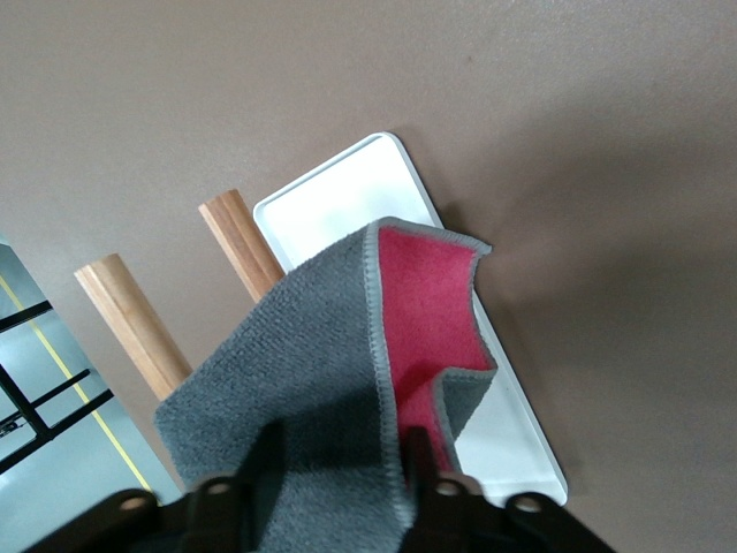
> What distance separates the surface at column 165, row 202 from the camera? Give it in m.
The surface at column 165, row 202 lies at roughly 0.311 meters from the camera.
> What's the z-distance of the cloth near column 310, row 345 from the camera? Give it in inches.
In this image, the depth of the cloth near column 310, row 345 is roughly 5.7 inches.
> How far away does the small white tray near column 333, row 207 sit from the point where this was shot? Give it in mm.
Looking through the camera, the small white tray near column 333, row 207 is about 250 millimeters away.
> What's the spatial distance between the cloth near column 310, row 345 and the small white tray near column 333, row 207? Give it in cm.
In the real scene, the cloth near column 310, row 345 and the small white tray near column 333, row 207 are separated by 12.3 centimeters, point to point.
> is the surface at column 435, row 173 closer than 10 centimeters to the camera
Nope
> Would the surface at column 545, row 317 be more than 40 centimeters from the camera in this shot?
Nope
